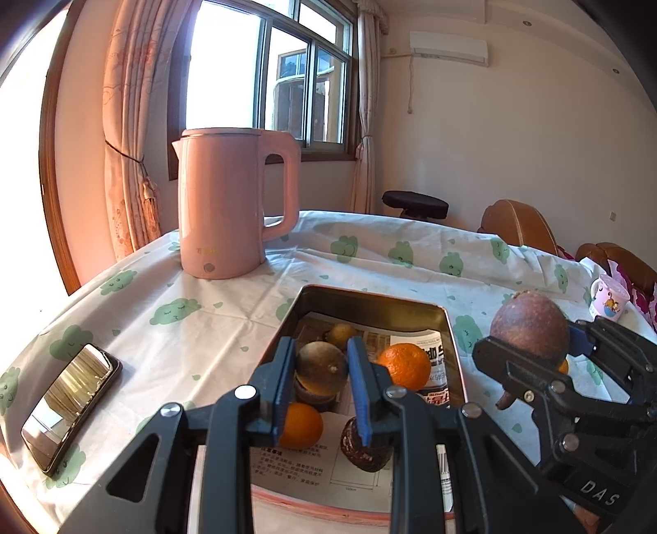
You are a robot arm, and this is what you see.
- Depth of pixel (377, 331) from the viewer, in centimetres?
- 26.5 cm.
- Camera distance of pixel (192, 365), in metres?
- 0.205 m.
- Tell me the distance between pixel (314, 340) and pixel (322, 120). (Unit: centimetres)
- 207.8 cm.
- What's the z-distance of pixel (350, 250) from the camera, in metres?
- 0.407 m.
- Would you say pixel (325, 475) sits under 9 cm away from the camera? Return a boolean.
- False
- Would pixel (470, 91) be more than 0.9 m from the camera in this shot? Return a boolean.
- True
